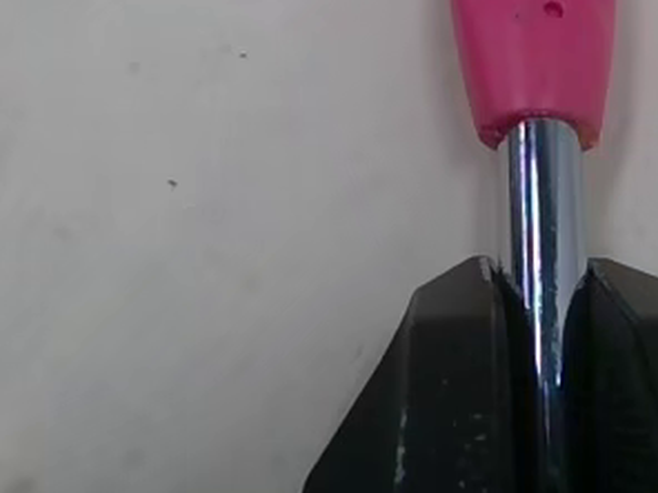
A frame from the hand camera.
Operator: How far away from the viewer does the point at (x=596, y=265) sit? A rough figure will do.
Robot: 9 centimeters
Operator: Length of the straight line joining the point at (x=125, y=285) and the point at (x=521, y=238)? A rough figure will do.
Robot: 5 centimeters
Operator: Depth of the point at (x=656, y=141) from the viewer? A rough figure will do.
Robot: 10 centimeters
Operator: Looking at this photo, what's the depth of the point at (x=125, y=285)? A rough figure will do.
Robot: 10 centimeters
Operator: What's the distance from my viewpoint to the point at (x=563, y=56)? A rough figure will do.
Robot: 10 centimeters
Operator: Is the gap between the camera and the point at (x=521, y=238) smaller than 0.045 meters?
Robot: No
